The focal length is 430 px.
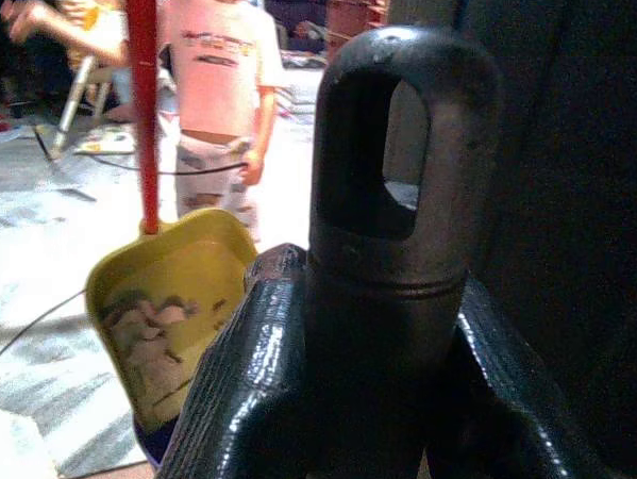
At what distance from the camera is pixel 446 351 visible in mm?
64

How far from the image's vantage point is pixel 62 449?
890 millimetres

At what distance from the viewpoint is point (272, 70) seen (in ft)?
3.887

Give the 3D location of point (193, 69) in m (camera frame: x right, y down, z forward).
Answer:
(-0.319, -0.430, 1.099)

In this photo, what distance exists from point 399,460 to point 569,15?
0.641 m

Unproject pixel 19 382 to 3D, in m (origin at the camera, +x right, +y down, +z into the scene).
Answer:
(-0.704, 0.336, 1.020)

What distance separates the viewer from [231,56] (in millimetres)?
1103

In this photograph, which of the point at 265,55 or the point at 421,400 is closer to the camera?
the point at 421,400

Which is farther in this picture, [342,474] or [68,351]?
[68,351]

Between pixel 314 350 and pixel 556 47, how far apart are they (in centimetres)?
64.3

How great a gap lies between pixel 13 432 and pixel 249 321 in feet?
3.715

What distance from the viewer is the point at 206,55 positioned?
42.75 inches

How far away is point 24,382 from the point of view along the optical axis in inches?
40.16

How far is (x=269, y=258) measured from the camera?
0.271ft

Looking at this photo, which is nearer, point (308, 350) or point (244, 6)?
point (308, 350)

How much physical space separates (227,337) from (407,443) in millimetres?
34

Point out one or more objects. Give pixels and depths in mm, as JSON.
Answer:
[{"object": "dustpan", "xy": [168, 309], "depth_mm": 598}]

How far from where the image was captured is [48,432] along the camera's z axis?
919 mm
